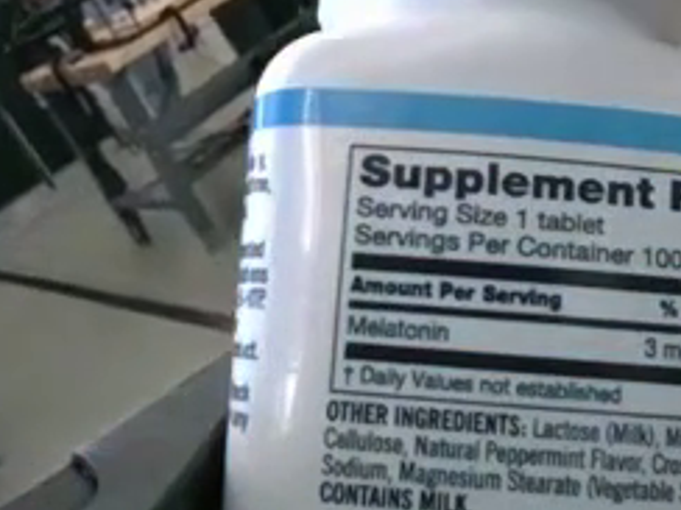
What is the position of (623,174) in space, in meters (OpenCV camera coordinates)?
(0.022, -0.006, 0.070)

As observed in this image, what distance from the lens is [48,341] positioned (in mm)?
3561

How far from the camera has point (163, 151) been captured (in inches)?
147.68

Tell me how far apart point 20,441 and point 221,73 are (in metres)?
1.800

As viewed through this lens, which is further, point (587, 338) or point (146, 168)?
point (146, 168)

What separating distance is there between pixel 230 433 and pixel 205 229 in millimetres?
3727

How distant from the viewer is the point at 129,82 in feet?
12.442

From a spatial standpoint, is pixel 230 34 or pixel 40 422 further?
pixel 230 34

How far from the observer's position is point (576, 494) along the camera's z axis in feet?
0.220

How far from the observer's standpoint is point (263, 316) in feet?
0.241

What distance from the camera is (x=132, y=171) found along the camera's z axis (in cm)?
433.9

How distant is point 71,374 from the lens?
3210mm

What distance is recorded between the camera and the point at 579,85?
0.071 meters

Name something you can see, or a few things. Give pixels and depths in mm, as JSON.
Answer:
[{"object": "blue-labelled white bottle", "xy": [503, 257], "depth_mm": 69}]

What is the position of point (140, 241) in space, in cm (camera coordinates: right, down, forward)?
(-88.8, -6.6, 412.6)

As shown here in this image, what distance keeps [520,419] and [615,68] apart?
0.029 meters

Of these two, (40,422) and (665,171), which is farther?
(40,422)
